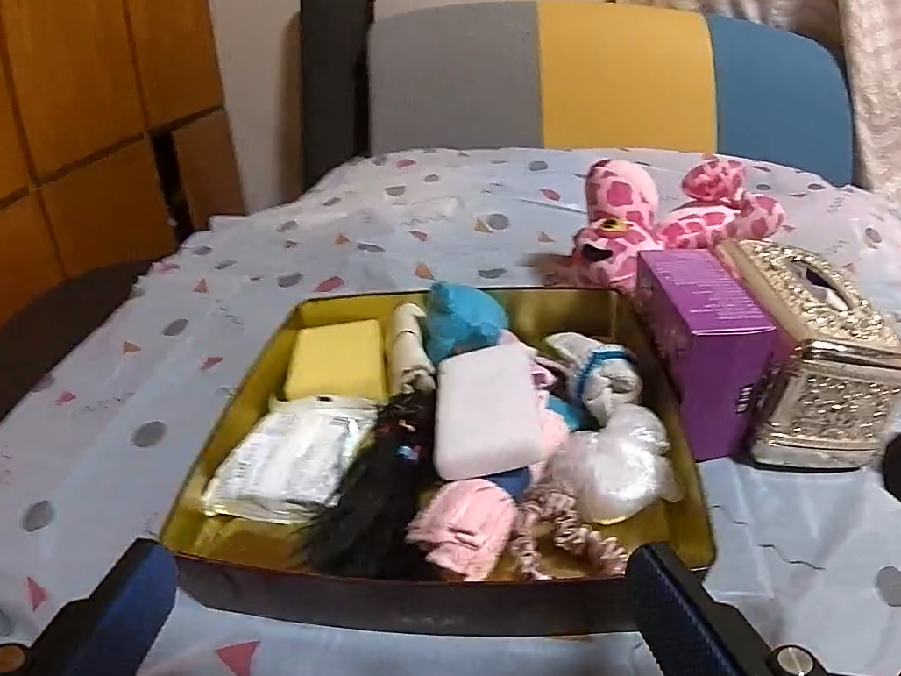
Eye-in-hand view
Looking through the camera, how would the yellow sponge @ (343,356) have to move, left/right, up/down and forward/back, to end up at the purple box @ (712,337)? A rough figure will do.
22 centimeters to the right, 1 centimeter up, 14 centimeters back
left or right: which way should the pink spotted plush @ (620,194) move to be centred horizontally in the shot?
left
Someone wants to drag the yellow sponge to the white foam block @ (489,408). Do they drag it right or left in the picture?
right
